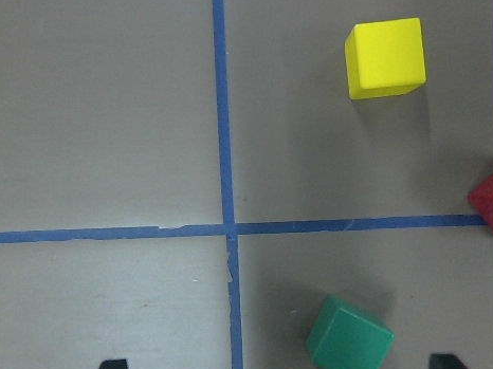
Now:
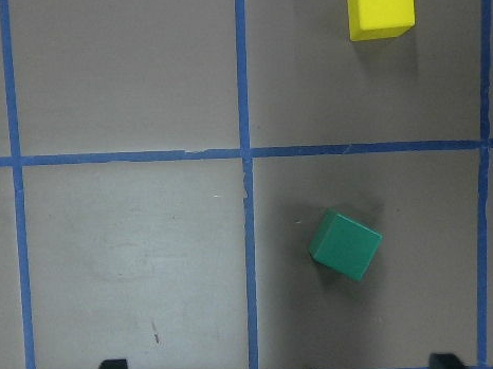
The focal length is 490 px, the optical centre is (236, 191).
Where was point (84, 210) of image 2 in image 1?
[40, 297]
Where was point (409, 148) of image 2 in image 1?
[423, 223]
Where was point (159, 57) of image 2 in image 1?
[129, 119]
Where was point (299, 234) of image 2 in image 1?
[295, 325]
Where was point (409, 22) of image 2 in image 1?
[419, 79]
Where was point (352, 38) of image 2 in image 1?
[352, 96]
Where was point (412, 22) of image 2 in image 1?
[422, 79]
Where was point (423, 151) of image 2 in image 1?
[439, 227]
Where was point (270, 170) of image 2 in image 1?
[258, 250]
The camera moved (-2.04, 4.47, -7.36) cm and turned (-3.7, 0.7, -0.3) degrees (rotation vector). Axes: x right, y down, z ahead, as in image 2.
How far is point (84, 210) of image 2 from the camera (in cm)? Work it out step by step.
In image 1: (40, 297)
Lens distortion: small
Corrected for the turn = (40, 297) rotated by (3.7, -0.7, 0.3) degrees = (35, 264)
Parallax in y = 264 − 210 = 54 px
Pixels from centre = 264 − 191 = 73 px
Depth = (focal length × move down − pixels from centre × move ahead) ÷ parallax = (490 × 4.47 − 73 × (-7.36)) ÷ 54 = (2190.3 − (-537.28)) ÷ 54 = 2727.58 ÷ 54 = 50.5 cm
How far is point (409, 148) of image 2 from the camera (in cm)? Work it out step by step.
In image 1: (423, 223)
Lens distortion: small
Corrected for the turn = (423, 223) rotated by (3.7, -0.7, 0.3) degrees = (416, 192)
Parallax in y = 192 − 148 = 44 px
Pixels from centre = 192 − 191 = 1 px
Depth = (focal length × move down − pixels from centre × move ahead) ÷ parallax = (490 × 4.47 − 1 × (-7.36)) ÷ 44 = (2190.3 − (-7.36)) ÷ 44 = 2197.66 ÷ 44 = 49.9 cm
